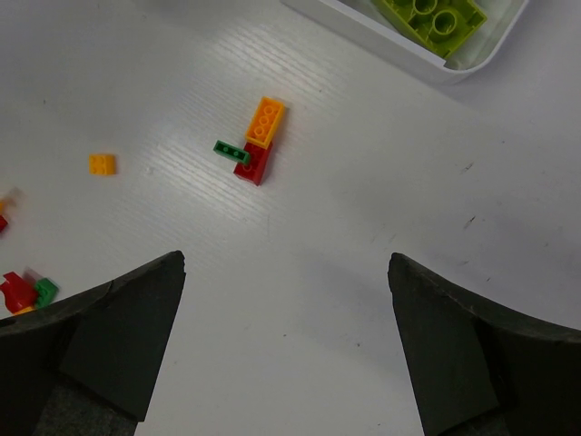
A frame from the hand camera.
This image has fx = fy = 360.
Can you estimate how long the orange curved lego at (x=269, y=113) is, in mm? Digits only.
34
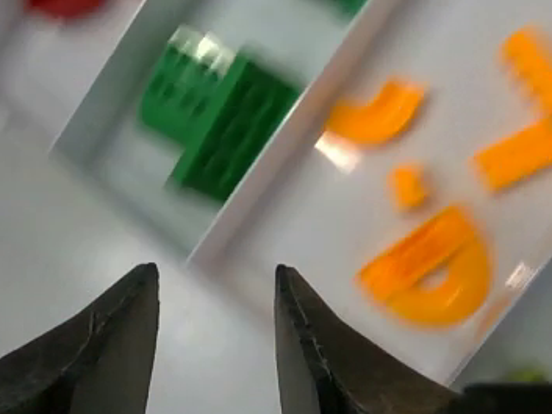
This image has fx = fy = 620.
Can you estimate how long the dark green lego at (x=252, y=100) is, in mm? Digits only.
58
